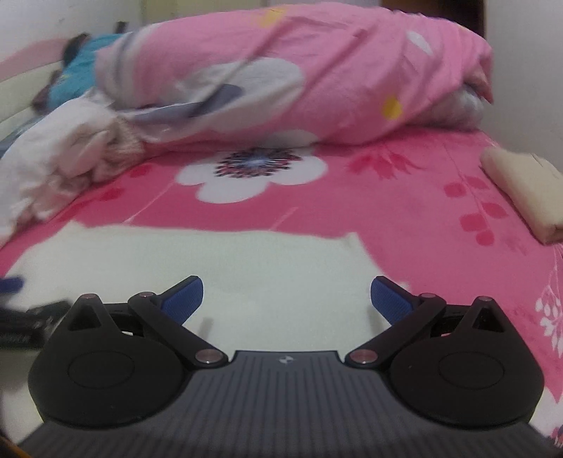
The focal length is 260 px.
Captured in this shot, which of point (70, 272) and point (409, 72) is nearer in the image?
point (70, 272)

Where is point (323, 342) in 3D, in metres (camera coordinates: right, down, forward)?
(0.022, 0.072, 0.141)

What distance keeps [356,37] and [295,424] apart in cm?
56.3

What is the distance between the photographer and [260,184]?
0.378m

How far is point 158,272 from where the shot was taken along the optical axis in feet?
0.641

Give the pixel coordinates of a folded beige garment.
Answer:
(524, 190)

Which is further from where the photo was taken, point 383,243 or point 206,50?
point 206,50

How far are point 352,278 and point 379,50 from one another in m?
0.477

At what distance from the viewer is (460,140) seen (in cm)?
52.7

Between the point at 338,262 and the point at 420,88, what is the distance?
48.7cm

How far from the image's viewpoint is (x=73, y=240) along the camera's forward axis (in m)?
0.238

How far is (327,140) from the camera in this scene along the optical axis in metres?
0.458

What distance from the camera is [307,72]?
38.5 cm

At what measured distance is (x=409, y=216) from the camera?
11.84 inches

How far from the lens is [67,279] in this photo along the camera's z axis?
182mm

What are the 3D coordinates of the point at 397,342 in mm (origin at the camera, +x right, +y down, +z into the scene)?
(31, 34, 62)

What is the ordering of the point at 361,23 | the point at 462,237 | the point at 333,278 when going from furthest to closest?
the point at 361,23 → the point at 462,237 → the point at 333,278

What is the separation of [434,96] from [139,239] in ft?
2.066
